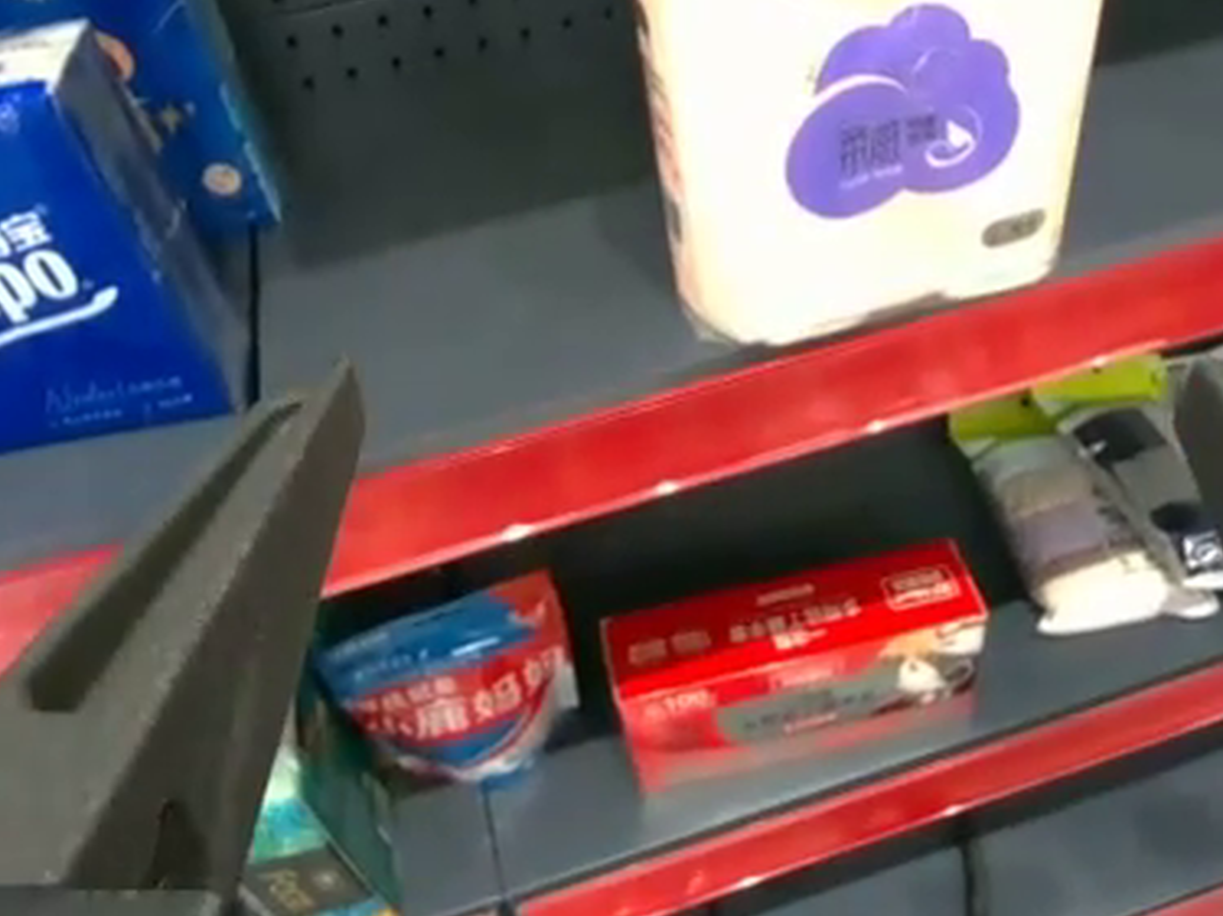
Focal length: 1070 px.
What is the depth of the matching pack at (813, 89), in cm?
37.5
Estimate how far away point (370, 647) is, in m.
0.63
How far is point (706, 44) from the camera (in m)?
0.33
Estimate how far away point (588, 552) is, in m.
0.87
